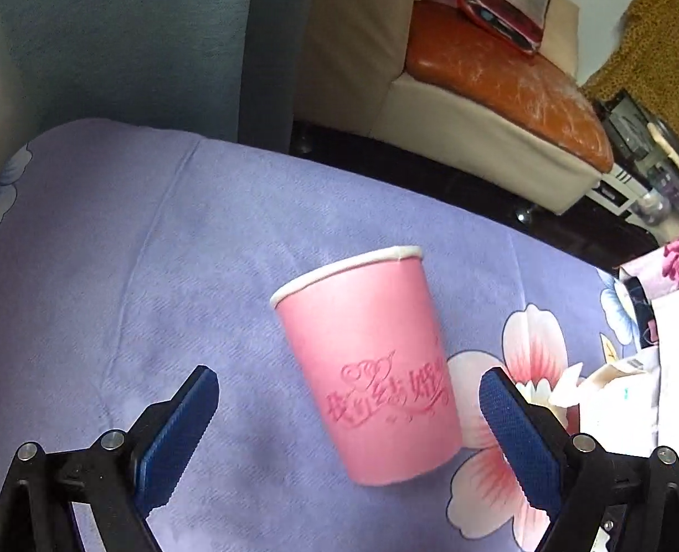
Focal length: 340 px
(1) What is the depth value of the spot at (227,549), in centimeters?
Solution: 11.7 cm, roughly.
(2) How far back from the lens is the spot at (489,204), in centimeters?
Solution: I'd say 99.6 cm.
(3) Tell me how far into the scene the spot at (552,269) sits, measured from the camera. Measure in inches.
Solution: Approximately 9.5 in.
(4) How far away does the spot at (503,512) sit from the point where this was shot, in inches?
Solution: It's about 5.9 in away.
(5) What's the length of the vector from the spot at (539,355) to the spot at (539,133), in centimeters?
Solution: Looks like 67.0 cm.
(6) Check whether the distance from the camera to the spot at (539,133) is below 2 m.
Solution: yes
